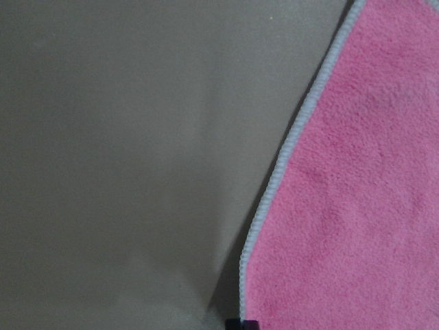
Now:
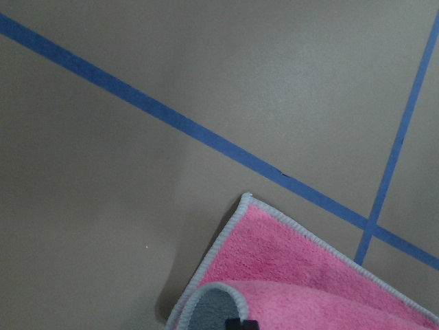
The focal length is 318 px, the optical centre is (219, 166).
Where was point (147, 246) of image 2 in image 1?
[271, 24]
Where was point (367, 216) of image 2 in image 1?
out of view
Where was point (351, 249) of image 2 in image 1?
out of view
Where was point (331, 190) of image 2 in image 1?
out of view
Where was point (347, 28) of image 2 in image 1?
out of view
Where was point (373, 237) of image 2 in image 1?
out of view
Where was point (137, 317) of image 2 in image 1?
[269, 112]
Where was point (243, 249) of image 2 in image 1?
[380, 33]
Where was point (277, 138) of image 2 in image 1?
out of view
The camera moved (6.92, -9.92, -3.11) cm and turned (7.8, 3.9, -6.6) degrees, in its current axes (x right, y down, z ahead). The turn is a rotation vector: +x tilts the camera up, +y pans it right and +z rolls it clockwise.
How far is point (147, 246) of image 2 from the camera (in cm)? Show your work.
In image 1: (271, 24)
Lens distortion: small
Corrected for the turn = (271, 24) rotated by (-7.8, -3.9, 6.6) degrees = (260, 79)
Parallax in y = 79 - 246 = -167 px
Pixels from centre = 79 - 166 = -87 px
Depth = (focal length * move down - pixels from centre * move ahead) / parallax = (318 * (-9.92) - (-87) * (-3.11)) / (-167) = (-3154.56 - 270.57) / (-167) = -3425.13 / (-167) = 20.5 cm
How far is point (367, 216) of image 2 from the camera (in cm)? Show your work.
In image 1: out of view, so can't triangulate
Depth ~ 26.9 cm
